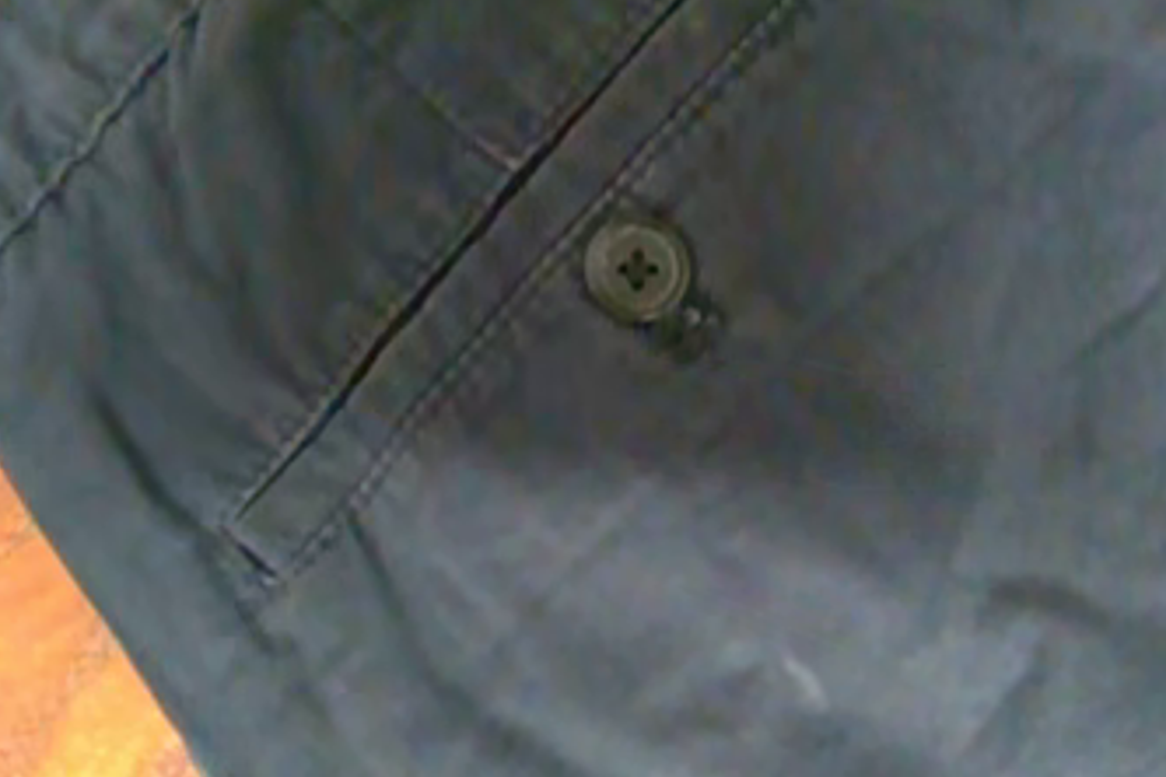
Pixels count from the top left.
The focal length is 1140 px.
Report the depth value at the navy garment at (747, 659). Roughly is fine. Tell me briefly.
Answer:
7 inches.
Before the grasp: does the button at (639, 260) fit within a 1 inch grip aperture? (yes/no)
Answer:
yes
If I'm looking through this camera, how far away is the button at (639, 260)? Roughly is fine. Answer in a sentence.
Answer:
The button at (639, 260) sits about 7 inches away.
